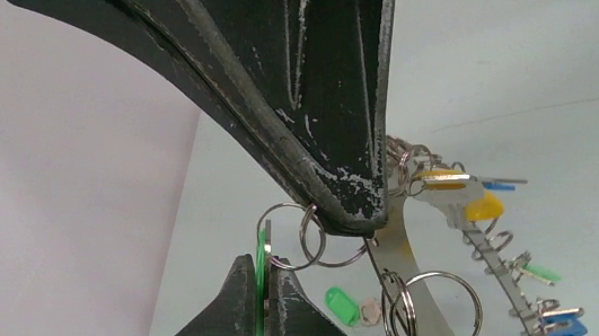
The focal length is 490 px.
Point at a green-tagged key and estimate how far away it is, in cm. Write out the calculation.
Location: (342, 304)
Edge pixels: (327, 291), (358, 321)
Size in pixels = sqrt((358 - 327)**2 + (321 - 291)**2) = 43 px
Real size ~ 4.4 cm
Distance from the camera = focal length * real size / size in pixels = 490 * 4.4 / 43 = 50.1 cm
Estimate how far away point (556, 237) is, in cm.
35.6
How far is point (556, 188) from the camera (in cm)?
36.6
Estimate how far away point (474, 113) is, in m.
0.43
